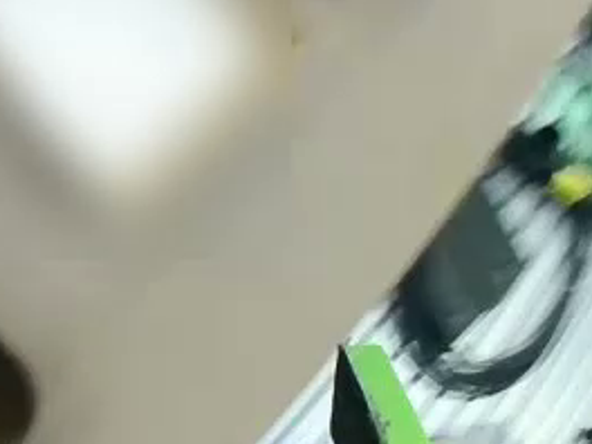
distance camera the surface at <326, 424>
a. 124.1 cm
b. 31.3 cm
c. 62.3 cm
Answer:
c.
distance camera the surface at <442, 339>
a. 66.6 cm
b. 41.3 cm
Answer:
a.
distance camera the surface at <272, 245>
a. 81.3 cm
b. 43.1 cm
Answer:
b.
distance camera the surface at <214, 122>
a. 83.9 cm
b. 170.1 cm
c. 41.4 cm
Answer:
c.
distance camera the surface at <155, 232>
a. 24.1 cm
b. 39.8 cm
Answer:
b.
